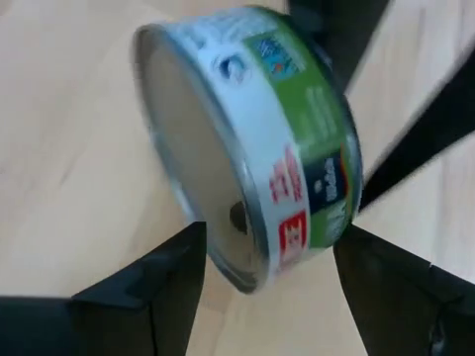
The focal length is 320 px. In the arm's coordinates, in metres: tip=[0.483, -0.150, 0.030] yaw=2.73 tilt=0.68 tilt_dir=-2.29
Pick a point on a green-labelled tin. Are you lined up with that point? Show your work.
Green-labelled tin: pixel (250, 123)
Going straight down, the gripper lands at: (262, 236)
Offset right in the picture ≈ -0.018 m
Offset up in the picture ≈ 0.016 m
Picture right, in the arm's axes = (cos(yaw), sin(yaw)) = (cos(2.73), sin(2.73)) = (-0.916, 0.400)
Picture up, in the arm's axes = (-sin(yaw), cos(yaw)) = (-0.400, -0.916)
Move = offset right * picture right + offset up * picture up = -0.018 * (-0.916, 0.400) + 0.016 * (-0.400, -0.916) = (0.010, -0.022) m
New position = tip + move = (0.483, -0.150) + (0.010, -0.022) = (0.493, -0.172) m
Length of the move = sqrt(0.010^2 + (-0.022)^2) = 0.024 m
Lined up (within 0.02 m)? 0.024 >= 0.02, so no
